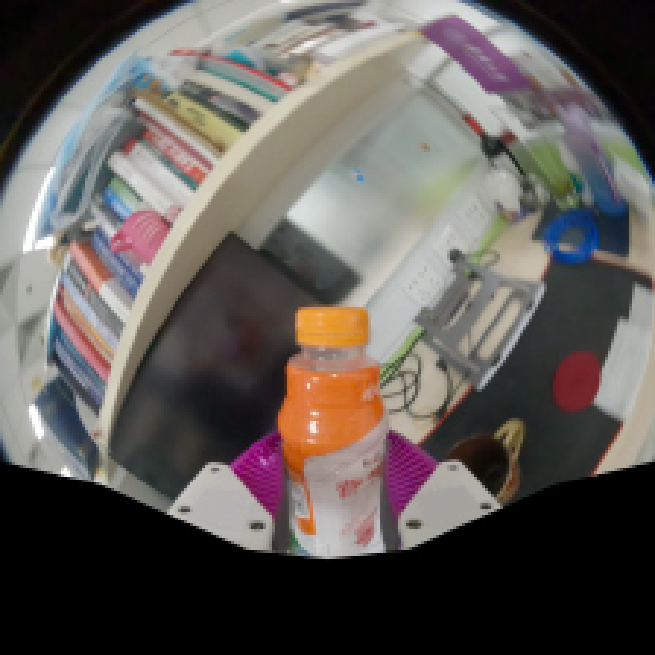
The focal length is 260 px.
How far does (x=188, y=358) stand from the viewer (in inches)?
15.91

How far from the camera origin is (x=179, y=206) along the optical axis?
278mm

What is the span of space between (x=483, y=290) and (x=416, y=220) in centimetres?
22.7

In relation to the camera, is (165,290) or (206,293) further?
(206,293)

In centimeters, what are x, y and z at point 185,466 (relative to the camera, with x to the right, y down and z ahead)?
(-29.3, 28.7, 40.0)

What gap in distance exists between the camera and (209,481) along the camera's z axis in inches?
3.10

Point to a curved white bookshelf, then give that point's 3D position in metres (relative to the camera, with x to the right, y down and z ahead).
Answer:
(211, 194), at (-0.134, -0.150, 0.241)

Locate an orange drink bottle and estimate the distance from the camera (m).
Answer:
(331, 434), 0.098 m

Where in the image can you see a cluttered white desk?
[483,308]

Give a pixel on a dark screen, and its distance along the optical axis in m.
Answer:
(211, 352), 0.420 m

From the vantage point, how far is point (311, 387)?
0.337 ft

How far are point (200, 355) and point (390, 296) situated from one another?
0.402 m

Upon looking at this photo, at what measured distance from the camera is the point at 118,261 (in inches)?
12.48

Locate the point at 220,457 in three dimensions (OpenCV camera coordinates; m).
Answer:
(-0.218, 0.264, 0.430)

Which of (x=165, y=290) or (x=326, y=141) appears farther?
(x=326, y=141)

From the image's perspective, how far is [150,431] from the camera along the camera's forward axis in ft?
1.228

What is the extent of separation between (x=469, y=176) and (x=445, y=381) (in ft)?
1.708

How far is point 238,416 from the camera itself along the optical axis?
0.442 metres

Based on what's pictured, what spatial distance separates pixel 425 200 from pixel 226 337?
0.521 m

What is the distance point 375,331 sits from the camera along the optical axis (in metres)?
0.566
